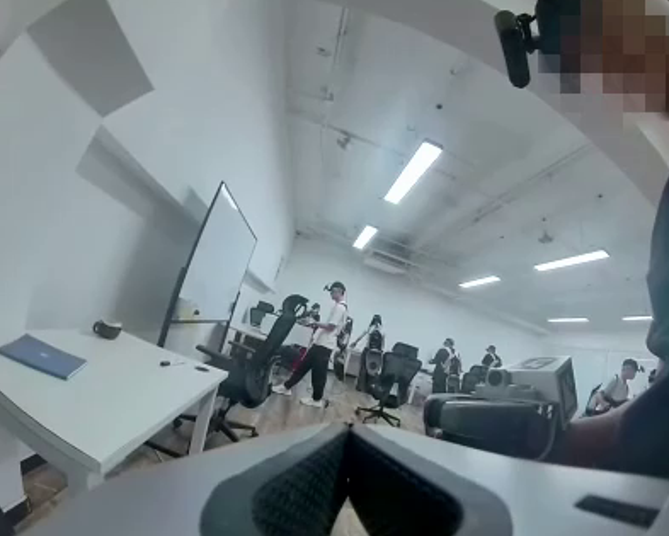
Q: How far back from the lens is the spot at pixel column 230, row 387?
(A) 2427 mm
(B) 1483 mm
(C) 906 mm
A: (B) 1483 mm
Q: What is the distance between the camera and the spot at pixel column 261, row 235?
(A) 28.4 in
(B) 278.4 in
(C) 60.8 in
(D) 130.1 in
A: (D) 130.1 in
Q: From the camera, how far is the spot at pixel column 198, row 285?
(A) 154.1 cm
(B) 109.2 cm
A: (A) 154.1 cm
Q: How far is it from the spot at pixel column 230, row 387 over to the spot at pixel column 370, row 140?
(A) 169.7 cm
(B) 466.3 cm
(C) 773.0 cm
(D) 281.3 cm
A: (D) 281.3 cm
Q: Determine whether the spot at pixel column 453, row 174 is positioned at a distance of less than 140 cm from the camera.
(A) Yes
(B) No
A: (B) No
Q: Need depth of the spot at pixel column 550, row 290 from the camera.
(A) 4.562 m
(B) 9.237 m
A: (A) 4.562 m
